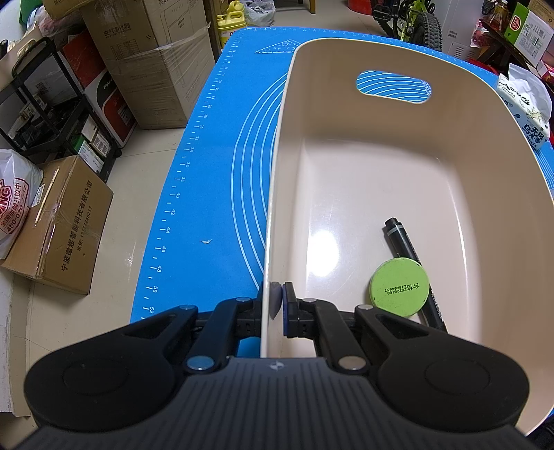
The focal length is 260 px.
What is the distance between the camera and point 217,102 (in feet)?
1.027

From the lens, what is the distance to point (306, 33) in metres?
0.400

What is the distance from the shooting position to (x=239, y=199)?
0.251 metres

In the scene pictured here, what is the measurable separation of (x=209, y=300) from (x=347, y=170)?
18.7cm

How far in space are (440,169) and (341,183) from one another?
0.129 m

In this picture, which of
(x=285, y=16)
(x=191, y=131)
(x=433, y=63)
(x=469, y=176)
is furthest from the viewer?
(x=285, y=16)

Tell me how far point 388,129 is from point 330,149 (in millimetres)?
72

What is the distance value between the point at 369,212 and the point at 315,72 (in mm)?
143

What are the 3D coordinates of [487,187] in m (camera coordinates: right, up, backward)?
(0.209, 0.038, -0.193)

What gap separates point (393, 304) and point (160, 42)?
34.03 inches

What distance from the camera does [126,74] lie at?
67.2cm

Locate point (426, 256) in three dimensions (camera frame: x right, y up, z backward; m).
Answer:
(0.144, -0.030, -0.219)

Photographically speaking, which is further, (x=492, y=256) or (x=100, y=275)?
(x=100, y=275)

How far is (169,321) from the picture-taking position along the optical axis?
0.080 meters

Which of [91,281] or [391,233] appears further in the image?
[91,281]

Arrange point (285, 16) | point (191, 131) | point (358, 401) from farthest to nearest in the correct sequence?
point (285, 16) → point (191, 131) → point (358, 401)

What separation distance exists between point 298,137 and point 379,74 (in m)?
0.236

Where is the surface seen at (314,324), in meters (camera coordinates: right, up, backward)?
(0.014, -0.038, -0.094)

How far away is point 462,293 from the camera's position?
19.9 cm

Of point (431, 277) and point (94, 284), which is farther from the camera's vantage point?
point (94, 284)

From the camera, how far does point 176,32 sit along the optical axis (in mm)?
630

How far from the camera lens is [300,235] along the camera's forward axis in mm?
228

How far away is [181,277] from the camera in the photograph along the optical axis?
221mm
